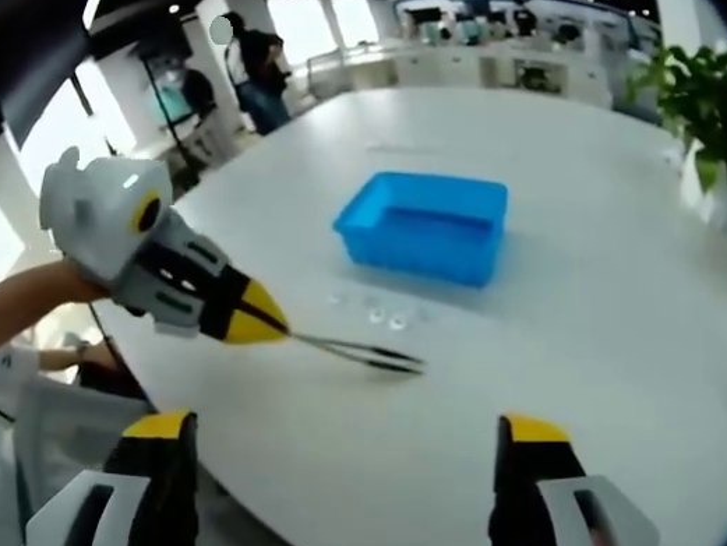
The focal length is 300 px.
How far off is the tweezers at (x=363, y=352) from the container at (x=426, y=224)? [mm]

182 mm

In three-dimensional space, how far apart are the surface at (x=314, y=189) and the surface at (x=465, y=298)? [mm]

328 mm

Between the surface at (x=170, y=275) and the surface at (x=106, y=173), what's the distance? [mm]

97 mm

